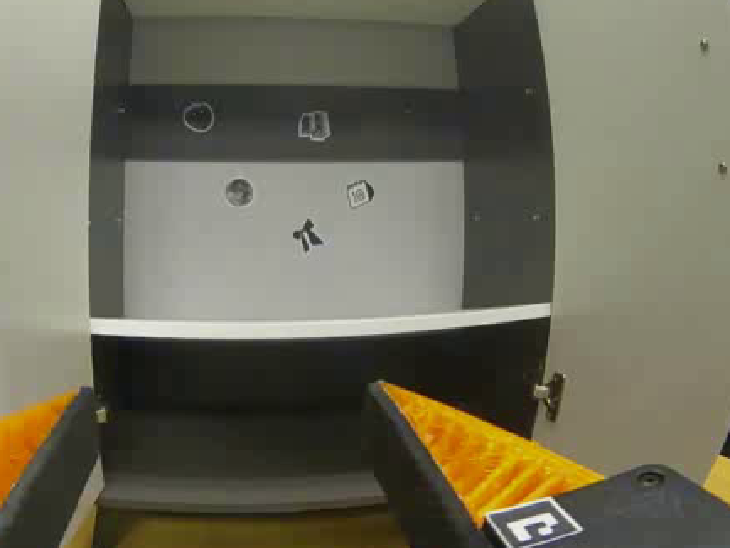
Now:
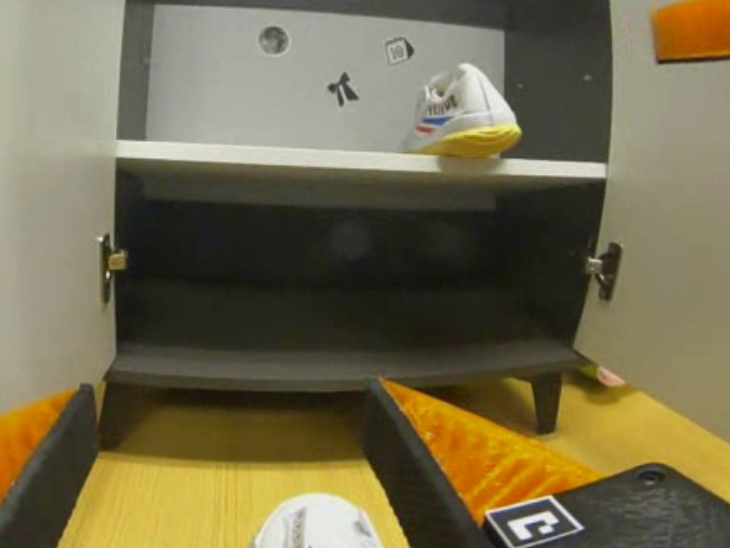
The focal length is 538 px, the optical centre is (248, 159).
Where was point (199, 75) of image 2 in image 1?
[171, 230]
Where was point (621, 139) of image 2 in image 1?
[563, 278]
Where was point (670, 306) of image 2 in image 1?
[608, 434]
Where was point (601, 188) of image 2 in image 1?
[545, 324]
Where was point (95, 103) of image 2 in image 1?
[66, 291]
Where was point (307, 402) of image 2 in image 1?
[284, 518]
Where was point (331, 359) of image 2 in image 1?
[295, 491]
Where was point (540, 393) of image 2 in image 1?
hidden
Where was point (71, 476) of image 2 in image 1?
on the gripper
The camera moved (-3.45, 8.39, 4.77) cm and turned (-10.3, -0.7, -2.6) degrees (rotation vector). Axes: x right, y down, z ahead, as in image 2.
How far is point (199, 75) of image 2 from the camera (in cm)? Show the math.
Same point in image 1: (171, 230)
Lens distortion: too large to triangulate
Depth by eye ≈ 66.4 cm
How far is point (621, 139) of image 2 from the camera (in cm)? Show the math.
Same point in image 1: (563, 278)
Lens distortion: too large to triangulate
Depth by eye ≈ 39.9 cm
